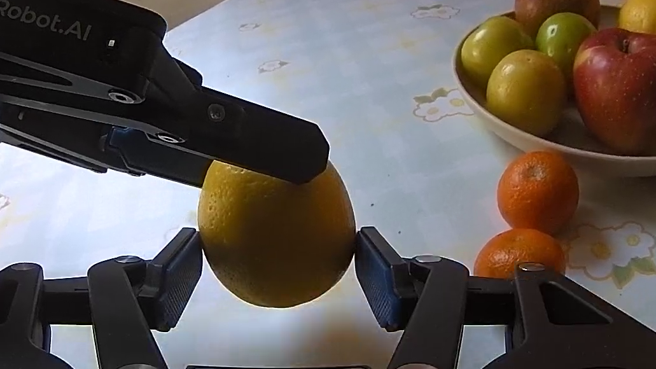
Question: Wider than 2 centimetres? I mean the lemon @ (277, 242). (Y/N)
Answer: Y

